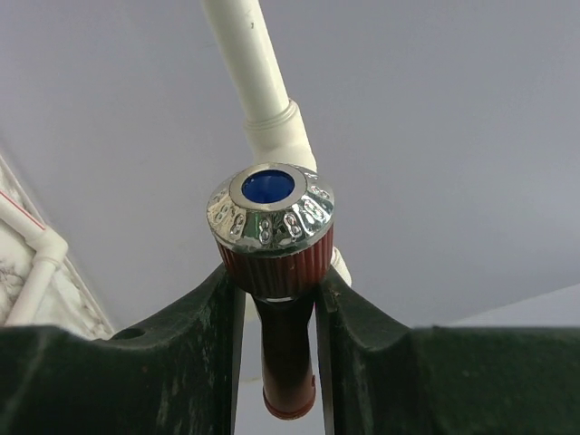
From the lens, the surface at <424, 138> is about 500 mm away.
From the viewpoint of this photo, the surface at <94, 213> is 528 mm away.
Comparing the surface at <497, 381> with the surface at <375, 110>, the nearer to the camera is the surface at <497, 381>.
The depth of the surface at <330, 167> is 514 mm.
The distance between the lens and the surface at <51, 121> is 481 mm.
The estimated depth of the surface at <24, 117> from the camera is 477 mm.
